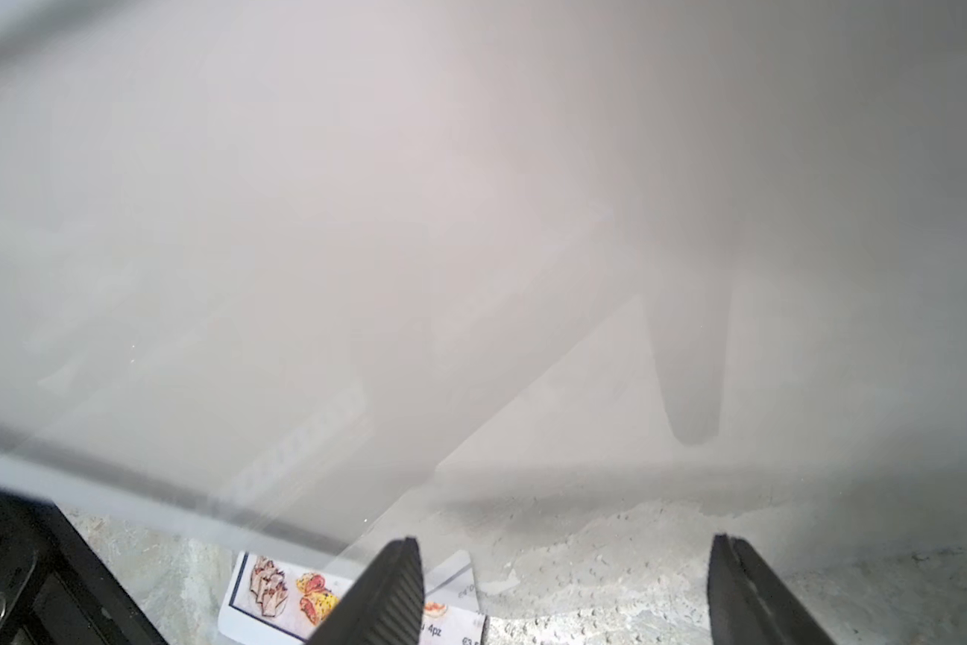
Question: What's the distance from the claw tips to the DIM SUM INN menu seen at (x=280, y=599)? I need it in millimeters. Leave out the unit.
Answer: 206

